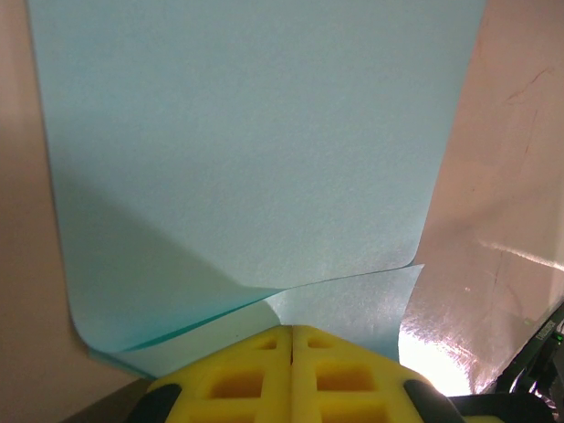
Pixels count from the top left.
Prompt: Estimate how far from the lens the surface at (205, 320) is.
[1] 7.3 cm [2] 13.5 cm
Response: [1] 7.3 cm

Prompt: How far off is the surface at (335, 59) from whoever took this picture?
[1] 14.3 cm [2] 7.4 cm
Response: [2] 7.4 cm

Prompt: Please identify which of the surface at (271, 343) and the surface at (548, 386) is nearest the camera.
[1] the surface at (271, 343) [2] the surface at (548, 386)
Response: [1] the surface at (271, 343)

